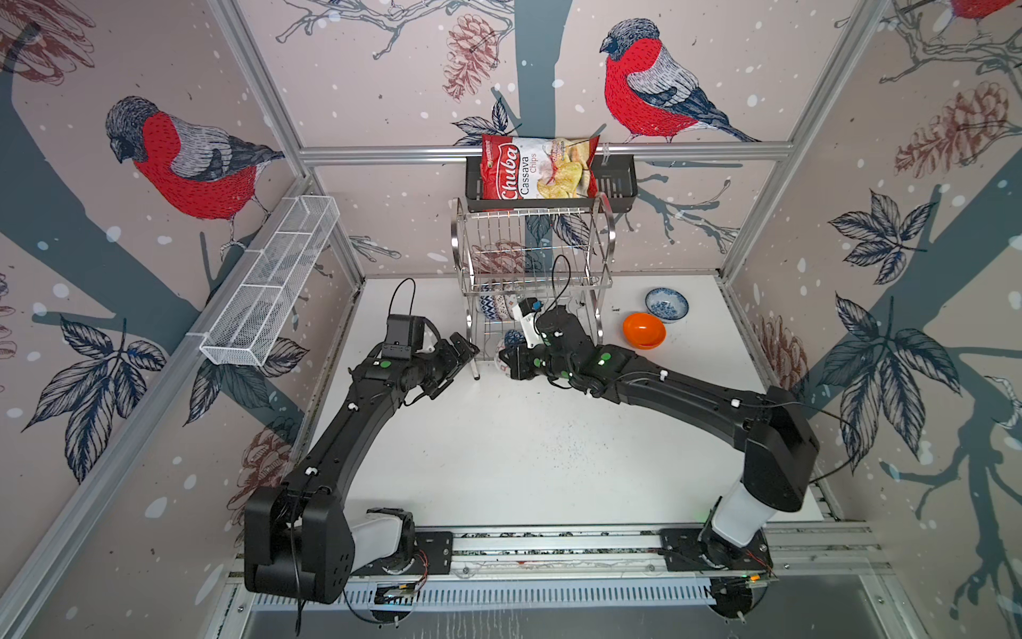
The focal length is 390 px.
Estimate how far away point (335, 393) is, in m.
0.994
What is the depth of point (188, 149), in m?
0.675
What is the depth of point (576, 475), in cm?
84.4
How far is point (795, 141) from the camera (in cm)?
93.8
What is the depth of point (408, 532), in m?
0.658
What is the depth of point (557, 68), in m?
0.863
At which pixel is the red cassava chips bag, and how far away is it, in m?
(512, 169), 0.908 m
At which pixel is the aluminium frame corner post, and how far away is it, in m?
(255, 62), 0.795 m
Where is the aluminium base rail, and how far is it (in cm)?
(492, 569), 72.9 cm
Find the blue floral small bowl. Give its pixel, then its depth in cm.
(668, 304), 114.5 cm
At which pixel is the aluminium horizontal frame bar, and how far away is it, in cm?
(606, 150), 93.7 cm
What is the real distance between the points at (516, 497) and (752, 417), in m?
0.533
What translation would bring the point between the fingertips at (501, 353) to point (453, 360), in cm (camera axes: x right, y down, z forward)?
-8.7, 0.6, -6.1
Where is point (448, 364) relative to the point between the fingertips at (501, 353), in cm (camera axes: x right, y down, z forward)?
-9.8, 1.4, -5.7
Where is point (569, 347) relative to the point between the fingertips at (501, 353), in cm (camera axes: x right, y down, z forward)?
12.0, -3.1, -18.4
